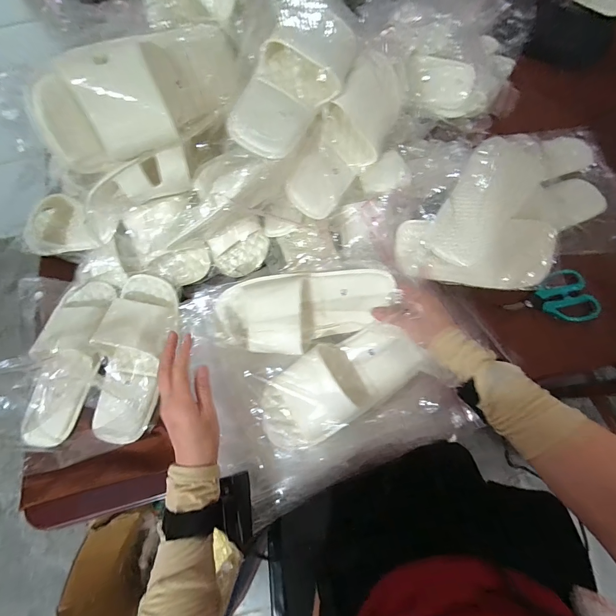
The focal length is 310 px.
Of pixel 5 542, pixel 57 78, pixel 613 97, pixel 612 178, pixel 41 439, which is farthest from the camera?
pixel 5 542

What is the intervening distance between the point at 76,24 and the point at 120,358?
630mm

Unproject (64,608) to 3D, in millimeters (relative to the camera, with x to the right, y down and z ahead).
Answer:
(-541, 667, 693)

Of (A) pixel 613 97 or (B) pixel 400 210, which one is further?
(A) pixel 613 97

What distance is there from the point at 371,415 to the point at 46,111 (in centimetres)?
53.3

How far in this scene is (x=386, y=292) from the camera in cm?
44.4

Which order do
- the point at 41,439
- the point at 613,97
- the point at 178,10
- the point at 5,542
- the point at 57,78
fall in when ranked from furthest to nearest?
the point at 5,542, the point at 613,97, the point at 41,439, the point at 178,10, the point at 57,78

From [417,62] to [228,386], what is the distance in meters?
0.681

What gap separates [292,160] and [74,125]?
0.875 ft

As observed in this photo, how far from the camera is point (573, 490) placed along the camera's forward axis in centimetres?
29.4

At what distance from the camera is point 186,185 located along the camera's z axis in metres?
0.468

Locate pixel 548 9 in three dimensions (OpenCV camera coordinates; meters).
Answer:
(0.575, -0.713, 0.746)

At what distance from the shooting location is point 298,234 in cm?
53.1

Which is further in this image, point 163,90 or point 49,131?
point 163,90

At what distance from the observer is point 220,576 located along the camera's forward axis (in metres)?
0.865

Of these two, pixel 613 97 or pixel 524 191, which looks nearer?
pixel 524 191

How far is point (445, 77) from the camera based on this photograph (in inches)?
24.80

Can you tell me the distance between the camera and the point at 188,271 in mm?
531

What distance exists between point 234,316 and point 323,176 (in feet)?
0.831

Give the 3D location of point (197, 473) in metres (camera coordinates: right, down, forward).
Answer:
(-0.122, 0.184, 0.346)

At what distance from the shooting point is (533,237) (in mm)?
503

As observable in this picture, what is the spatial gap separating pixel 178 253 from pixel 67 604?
83.8 centimetres

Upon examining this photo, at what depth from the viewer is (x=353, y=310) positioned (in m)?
0.465
